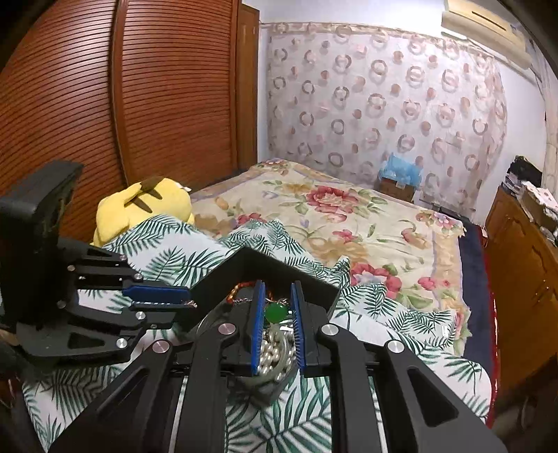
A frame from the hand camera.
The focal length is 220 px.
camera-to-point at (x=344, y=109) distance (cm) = 161
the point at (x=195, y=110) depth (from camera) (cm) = 91
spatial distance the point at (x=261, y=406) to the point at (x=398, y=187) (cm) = 173
